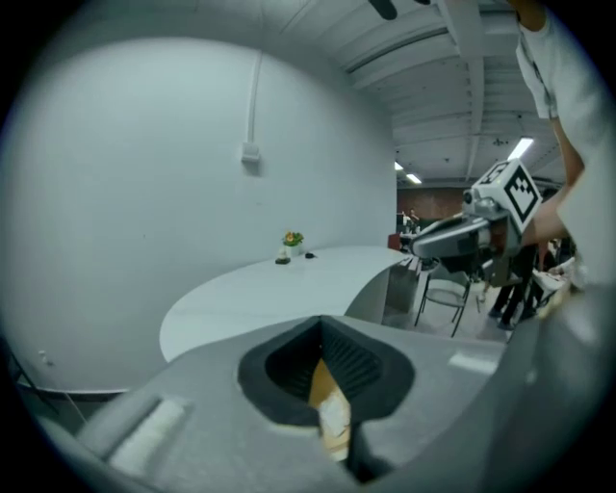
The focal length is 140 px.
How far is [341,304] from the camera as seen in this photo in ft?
1.231

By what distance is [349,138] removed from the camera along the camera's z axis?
3.376 feet

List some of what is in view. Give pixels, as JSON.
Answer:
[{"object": "wall", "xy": [144, 173]}]

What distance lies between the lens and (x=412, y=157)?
2.705 m

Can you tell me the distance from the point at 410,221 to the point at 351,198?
2701 millimetres

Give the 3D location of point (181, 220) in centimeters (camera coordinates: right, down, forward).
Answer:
(-54.1, -9.6, 47.3)

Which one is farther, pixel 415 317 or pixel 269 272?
pixel 415 317

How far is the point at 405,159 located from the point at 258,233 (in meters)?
3.876

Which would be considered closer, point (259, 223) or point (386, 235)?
point (259, 223)

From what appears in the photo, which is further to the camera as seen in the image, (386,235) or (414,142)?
(414,142)

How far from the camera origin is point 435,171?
3.134 metres

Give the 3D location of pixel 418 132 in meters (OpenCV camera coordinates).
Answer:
(1.730, -1.829, 1.720)

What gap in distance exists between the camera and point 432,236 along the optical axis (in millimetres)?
160

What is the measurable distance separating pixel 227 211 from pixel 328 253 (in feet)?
1.914

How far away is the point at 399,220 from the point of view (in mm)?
3083

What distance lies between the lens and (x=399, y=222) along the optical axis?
3092 mm

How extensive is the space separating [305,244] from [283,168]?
0.459 metres

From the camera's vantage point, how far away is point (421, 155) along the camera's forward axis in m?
2.514
